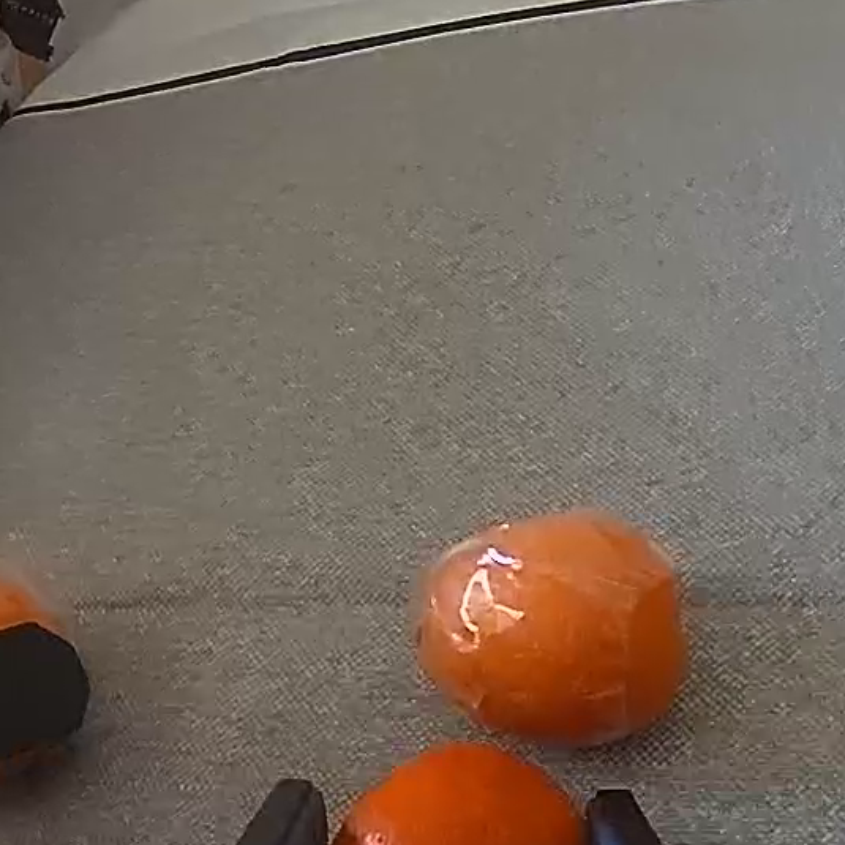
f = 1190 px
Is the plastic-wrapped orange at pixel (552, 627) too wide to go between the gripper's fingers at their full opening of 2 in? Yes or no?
no
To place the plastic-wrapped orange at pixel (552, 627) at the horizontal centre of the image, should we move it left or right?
left
